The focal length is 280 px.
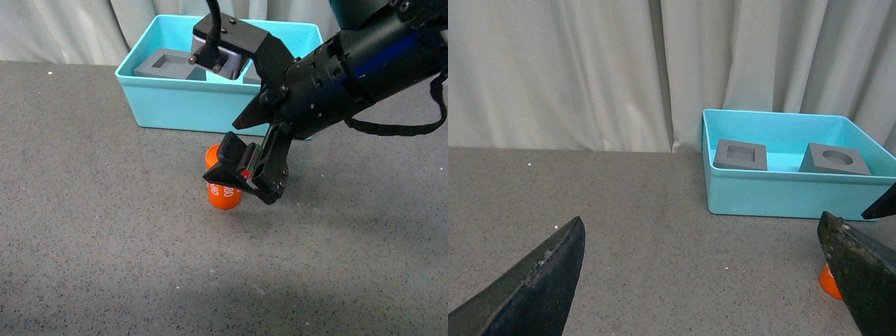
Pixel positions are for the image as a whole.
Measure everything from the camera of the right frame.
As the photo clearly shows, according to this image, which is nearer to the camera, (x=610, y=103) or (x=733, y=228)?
(x=733, y=228)

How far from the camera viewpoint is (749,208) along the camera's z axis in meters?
0.475

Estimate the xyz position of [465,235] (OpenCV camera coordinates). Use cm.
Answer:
(-32.4, 9.8, 43.6)

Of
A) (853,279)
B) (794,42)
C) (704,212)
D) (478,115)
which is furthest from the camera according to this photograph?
(478,115)

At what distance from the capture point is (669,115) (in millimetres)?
622

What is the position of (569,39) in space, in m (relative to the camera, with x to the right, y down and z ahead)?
(-0.197, -0.257, 0.536)

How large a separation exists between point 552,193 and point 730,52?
44.6cm

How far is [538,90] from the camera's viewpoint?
1.893ft

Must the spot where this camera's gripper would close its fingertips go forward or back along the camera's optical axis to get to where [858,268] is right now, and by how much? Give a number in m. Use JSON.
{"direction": "back", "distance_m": 0.021}

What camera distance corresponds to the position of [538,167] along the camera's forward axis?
0.599m

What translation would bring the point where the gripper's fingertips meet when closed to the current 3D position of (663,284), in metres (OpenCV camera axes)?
(-0.021, 0.131, 0.271)

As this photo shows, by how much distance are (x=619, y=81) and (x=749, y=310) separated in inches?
18.65

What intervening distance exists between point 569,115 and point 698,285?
1.476 ft

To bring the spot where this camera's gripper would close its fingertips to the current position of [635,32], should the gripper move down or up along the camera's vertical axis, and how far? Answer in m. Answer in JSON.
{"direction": "up", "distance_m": 0.277}

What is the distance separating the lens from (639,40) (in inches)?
20.50

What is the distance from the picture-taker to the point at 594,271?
38.7cm

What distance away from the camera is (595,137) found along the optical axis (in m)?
0.648

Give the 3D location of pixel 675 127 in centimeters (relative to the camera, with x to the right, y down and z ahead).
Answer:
(0.9, -9.7, 60.9)

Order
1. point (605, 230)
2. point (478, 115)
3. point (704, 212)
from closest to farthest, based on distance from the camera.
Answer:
point (605, 230), point (704, 212), point (478, 115)

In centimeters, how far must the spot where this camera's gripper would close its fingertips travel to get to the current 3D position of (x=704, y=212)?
39.8

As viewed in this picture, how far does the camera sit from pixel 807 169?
51.8 centimetres

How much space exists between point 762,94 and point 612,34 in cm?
32.8

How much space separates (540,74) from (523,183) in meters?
0.220

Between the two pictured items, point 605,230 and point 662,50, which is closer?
point 605,230

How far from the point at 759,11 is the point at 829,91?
0.800ft

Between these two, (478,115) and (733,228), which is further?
(478,115)

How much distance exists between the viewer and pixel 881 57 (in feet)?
1.874
